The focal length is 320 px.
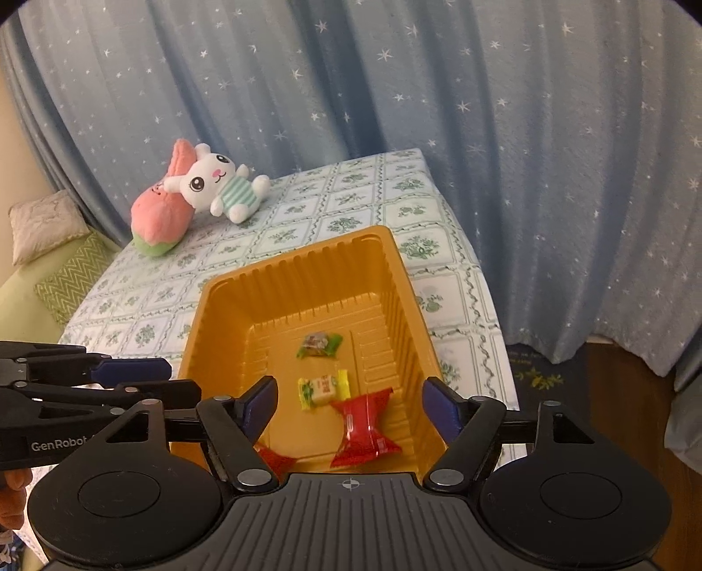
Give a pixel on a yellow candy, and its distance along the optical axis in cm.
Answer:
(321, 388), 27.3 cm

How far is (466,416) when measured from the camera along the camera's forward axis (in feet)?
0.315

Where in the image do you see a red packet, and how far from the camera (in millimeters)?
[364,428], 216 millimeters

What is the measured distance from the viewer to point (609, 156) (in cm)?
46.0

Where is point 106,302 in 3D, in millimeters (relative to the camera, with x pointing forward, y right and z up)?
(555, -511, 3)

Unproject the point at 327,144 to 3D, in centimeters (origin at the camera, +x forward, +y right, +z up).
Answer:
(66.1, -4.9, 35.0)

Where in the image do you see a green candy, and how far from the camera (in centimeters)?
[319, 344], 30.8 centimeters

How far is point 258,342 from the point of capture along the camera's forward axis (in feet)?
1.162

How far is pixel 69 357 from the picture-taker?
0.471 feet

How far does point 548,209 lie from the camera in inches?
25.63

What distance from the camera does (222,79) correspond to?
648mm

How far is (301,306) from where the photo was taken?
36.6 centimetres

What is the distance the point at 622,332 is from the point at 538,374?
366 mm

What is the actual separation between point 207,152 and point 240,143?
0.258 metres

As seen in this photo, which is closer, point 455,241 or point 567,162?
point 455,241

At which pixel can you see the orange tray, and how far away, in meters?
(406, 281), 0.263 meters

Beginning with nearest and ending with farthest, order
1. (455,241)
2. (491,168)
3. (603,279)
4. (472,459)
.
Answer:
1. (472,459)
2. (455,241)
3. (491,168)
4. (603,279)

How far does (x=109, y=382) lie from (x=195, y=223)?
2.011 feet

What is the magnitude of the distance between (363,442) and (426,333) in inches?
3.41

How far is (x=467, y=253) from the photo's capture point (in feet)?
1.198

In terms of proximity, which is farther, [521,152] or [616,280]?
[616,280]
